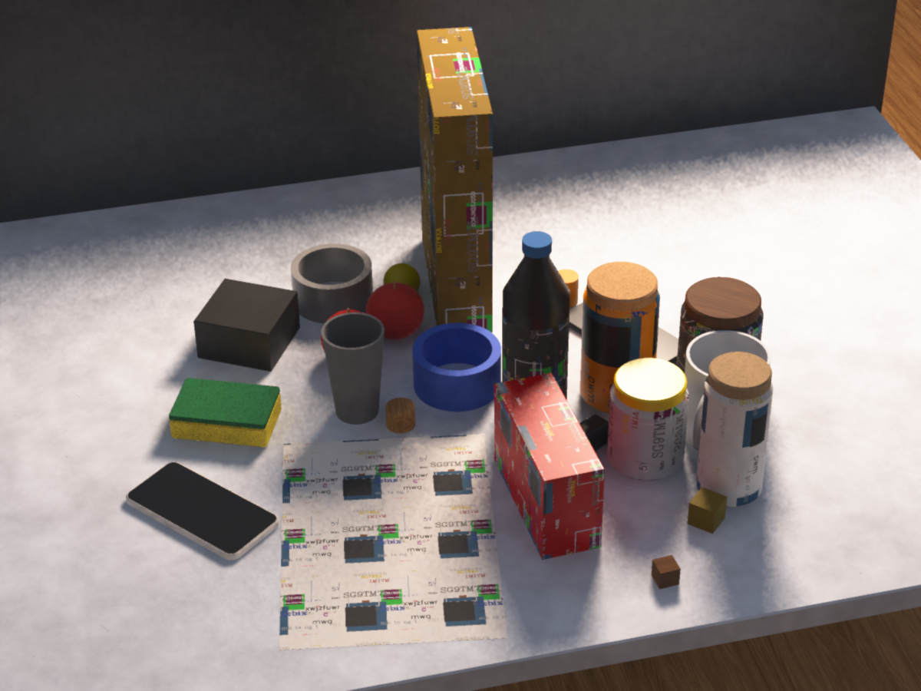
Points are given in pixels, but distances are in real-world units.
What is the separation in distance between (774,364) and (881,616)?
2.401 feet

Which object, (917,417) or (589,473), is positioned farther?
(917,417)

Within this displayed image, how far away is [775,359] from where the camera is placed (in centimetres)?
205.5

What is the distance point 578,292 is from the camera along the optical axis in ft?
7.02

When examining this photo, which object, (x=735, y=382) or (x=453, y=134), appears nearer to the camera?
(x=735, y=382)

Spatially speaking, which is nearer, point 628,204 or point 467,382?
point 467,382

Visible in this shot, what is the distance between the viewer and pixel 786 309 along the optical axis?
213.1 centimetres

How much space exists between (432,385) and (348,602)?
306mm

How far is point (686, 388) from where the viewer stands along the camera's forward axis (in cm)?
191.1

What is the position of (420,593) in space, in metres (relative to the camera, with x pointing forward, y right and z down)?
(1.765, -0.038, 0.235)

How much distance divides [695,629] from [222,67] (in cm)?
93.7

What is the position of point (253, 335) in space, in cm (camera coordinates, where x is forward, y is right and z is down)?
(202.3, -22.5, -1.0)

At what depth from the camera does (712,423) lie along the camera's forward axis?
1805mm

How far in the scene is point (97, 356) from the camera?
2.07m

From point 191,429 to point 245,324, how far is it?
149mm

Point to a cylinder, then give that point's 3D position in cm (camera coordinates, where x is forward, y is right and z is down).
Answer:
(400, 415), at (194.4, -6.3, 7.3)

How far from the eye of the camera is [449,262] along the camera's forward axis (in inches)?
80.20

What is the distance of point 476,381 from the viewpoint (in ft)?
6.46
